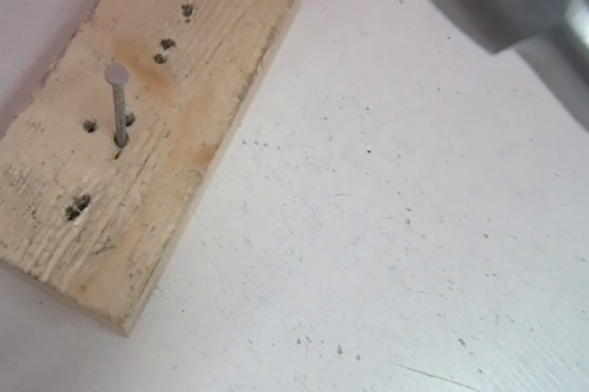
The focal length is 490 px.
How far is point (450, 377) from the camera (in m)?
0.24
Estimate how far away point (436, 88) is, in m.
0.29
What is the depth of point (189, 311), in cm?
22.6
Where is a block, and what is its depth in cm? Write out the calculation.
Position in the image: (130, 182)
Endpoints: (62, 54), (227, 145)
Apparent size = √((227 - 62)² + (145 - 54)²) = 188 px
Real size ≈ 8.1 cm
Depth = focal length · real size / apparent size = 490 · 8.1 / 188 = 21.1 cm
